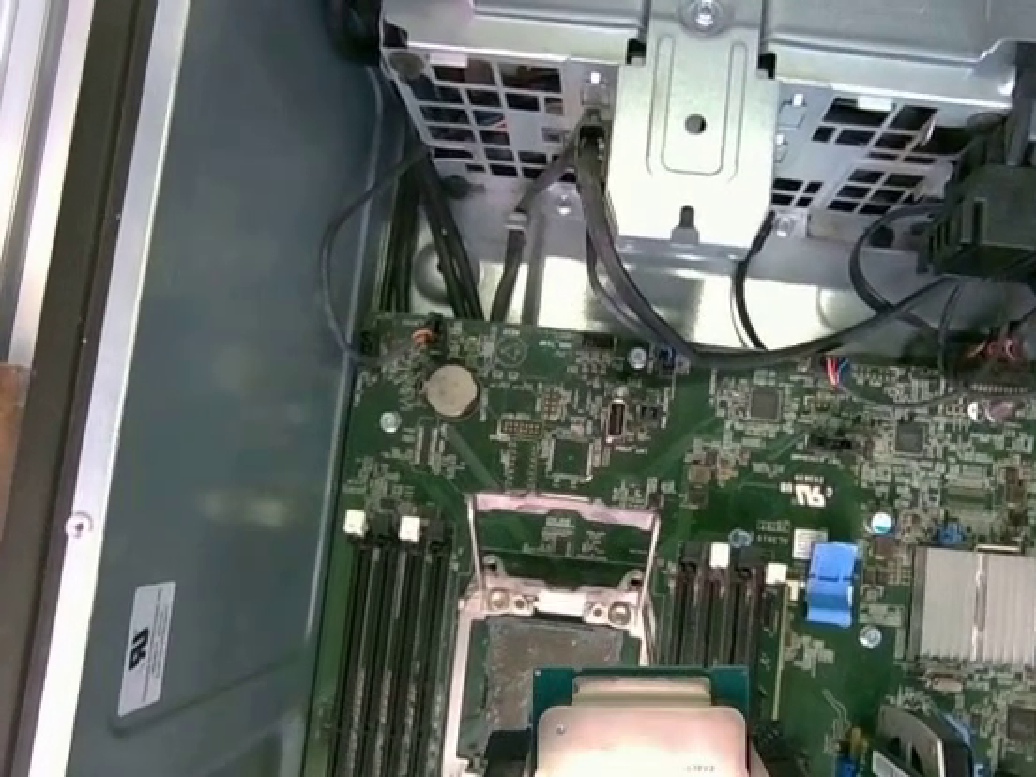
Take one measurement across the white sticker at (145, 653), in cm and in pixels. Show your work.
Actual size ≈ 3.0 cm
Opposite edges: (137, 711), (156, 584)
Size in pixels = √((156 − 137)² + (711 − 584)²) = 128 px
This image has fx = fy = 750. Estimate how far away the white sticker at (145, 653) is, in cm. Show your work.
Distance from the camera = focal length × actual size / size in pixels = 750 × 3.0 / 128 = 17.6 cm
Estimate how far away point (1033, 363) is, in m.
0.291
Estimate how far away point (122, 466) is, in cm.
14.7
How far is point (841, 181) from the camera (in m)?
0.281
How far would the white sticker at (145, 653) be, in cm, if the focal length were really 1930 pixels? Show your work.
Distance from the camera = focal length × actual size / size in pixels = 1930 × 3.0 / 128 = 45.2 cm
